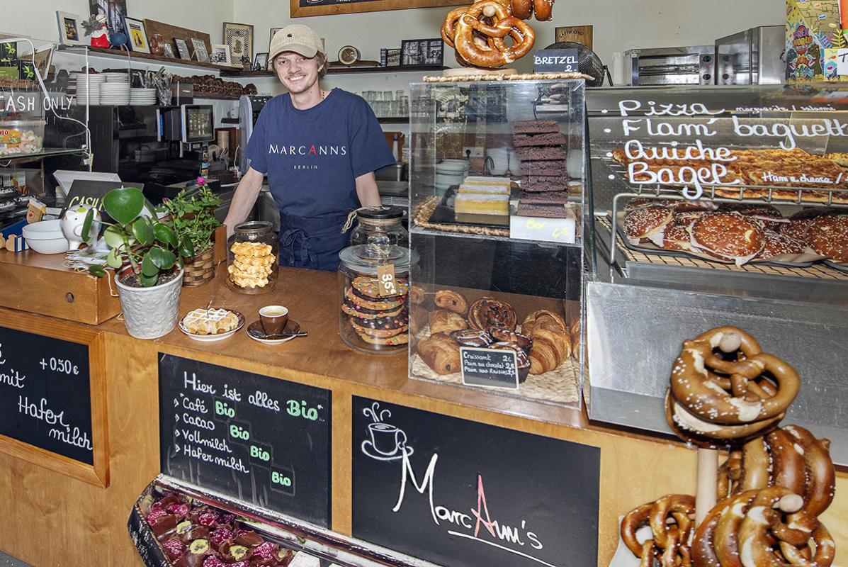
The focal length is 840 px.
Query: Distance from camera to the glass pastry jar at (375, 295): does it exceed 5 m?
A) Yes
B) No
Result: B) No
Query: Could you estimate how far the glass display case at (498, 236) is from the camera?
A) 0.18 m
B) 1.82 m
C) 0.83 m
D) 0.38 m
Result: B) 1.82 m
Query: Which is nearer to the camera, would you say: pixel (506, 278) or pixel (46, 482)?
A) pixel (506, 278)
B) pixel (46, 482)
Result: A) pixel (506, 278)
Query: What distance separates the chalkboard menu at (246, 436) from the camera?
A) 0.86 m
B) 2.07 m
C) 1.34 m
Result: B) 2.07 m
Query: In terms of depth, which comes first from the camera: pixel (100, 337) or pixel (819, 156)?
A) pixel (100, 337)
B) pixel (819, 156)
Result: B) pixel (819, 156)
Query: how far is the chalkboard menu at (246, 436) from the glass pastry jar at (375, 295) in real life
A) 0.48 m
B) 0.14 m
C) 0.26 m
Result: A) 0.48 m
